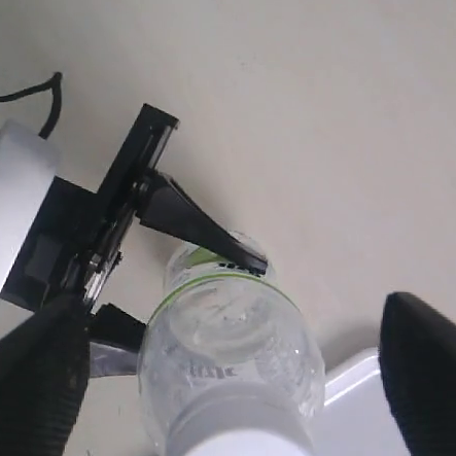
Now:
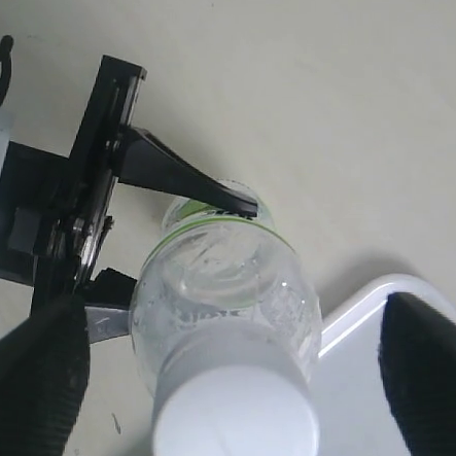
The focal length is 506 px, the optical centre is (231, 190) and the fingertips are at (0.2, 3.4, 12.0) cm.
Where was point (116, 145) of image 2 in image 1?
[143, 188]
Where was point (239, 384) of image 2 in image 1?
[248, 449]
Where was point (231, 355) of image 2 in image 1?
[243, 420]
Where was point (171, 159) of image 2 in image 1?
[191, 206]
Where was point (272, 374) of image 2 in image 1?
[281, 441]
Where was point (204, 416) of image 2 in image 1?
out of view
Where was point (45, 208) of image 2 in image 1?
[67, 239]
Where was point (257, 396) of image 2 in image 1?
out of view
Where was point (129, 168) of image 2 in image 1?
[152, 211]
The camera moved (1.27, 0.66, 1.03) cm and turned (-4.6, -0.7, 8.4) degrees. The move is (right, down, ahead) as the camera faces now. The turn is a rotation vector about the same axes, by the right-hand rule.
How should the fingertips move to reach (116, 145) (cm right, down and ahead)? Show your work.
In image 1: (143, 188)
Lens distortion: small
Without the rotation = (143, 188) rotated by (4.6, 0.7, -8.4) degrees = (147, 160)
Parallax in x = 147 - 116 = 31 px
Pixels from centre = 147 - 231 = -84 px
Depth = (focal length · move right - pixels from centre · move ahead) / parallax = (506 · 1.27 - (-84) · 1.03) / 31 = (642.62 - (-86.52)) / 31 = 729.14 / 31 = 23.5 cm
Right of the camera = (x - centre x) · depth / focal length = (116 - 231) · 23.5 / 506 = -5.3 cm
Down from the camera = (y - centre y) · depth / focal length = (145 - 190) · 23.5 / 506 = -2.1 cm
Offset = (right, down, depth) - fingertips = (-5.3, -2.1, 23.5) - (0.2, 3.4, 12.0) = (-5.5, -5.5, 11.5) cm
Between the fingers? no
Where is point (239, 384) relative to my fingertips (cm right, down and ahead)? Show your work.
In image 1: (248, 449)
Lens distortion: small
Without the rotation = (248, 449) rotated by (4.6, 0.7, -8.4) degrees = (287, 395)
Parallax in x = 287 - 239 = 48 px
Pixels from centre = 287 - 231 = 56 px
Depth = (focal length · move right - pixels from centre · move ahead) / parallax = (506 · 1.27 - 56 · 1.03) / 48 = (642.62 - 57.68) / 48 = 584.94 / 48 = 12.2 cm
Right of the camera = (x - centre x) · depth / focal length = (239 - 231) · 12.2 / 506 = 0.2 cm
Down from the camera = (y - centre y) · depth / focal length = (384 - 190) · 12.2 / 506 = 4.7 cm
Offset = (right, down, depth) - fingertips = (0.2, 4.7, 12.2) - (0.2, 3.4, 12.0) = (0.0, 1.3, 0.2) cm
Between the fingers? maybe
